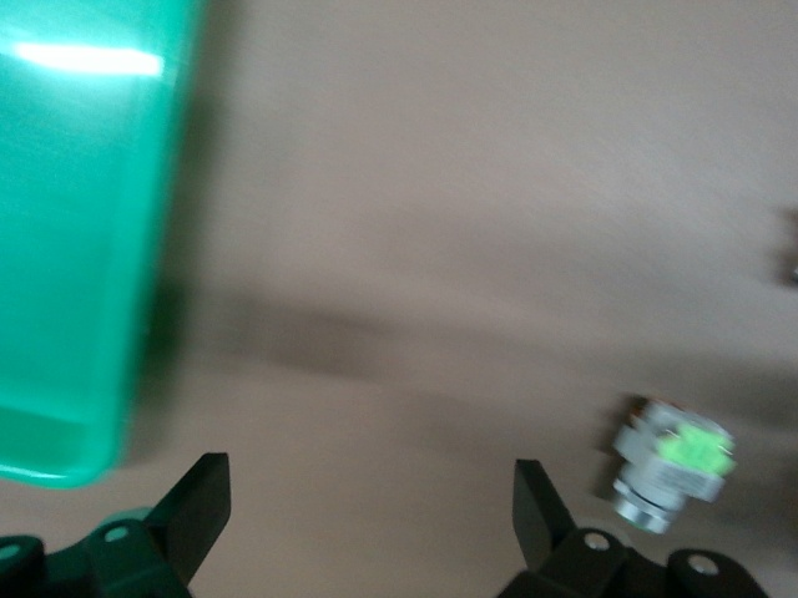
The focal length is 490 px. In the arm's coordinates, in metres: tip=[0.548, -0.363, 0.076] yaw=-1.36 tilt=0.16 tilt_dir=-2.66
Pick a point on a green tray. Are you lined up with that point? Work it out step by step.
Green tray: pixel (95, 69)
Going straight down, the gripper lands at: (375, 390)
Offset right in the image ≈ -0.108 m
Offset up in the image ≈ 0.149 m
Image right, in the arm's axes = (cos(yaw), sin(yaw)) = (cos(-1.36), sin(-1.36)) = (0.209, -0.978)
Image up, in the arm's axes = (-sin(yaw), cos(yaw)) = (0.978, 0.209)
Move = offset right × image right + offset up × image up = -0.108 × (0.209, -0.978) + 0.149 × (0.978, 0.209) = (0.123, 0.137) m
Goal = tip + move = (0.548, -0.363) + (0.123, 0.137) = (0.671, -0.226) m
Length of the move = √(0.123² + 0.137²) = 0.184 m
Lined up (within 0.02 m)? 0.184 ≥ 0.02, so no
